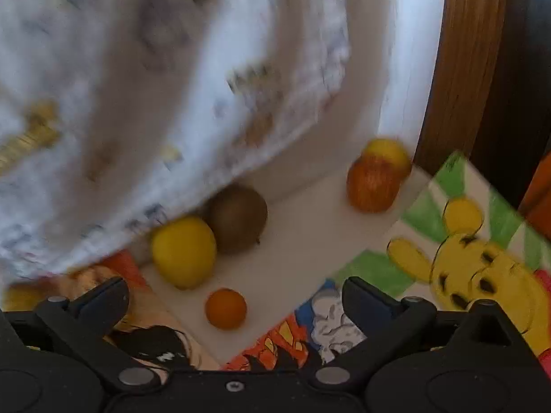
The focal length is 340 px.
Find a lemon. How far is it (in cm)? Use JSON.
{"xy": [183, 251], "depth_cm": 27.0}
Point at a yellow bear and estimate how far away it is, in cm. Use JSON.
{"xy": [491, 271], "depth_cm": 27.8}
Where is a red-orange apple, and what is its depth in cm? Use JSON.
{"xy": [372, 184], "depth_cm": 33.7}
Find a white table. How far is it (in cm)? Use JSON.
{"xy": [303, 231], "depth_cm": 34.4}
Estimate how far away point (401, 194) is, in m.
0.38
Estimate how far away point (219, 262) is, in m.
0.31
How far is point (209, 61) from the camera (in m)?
0.22
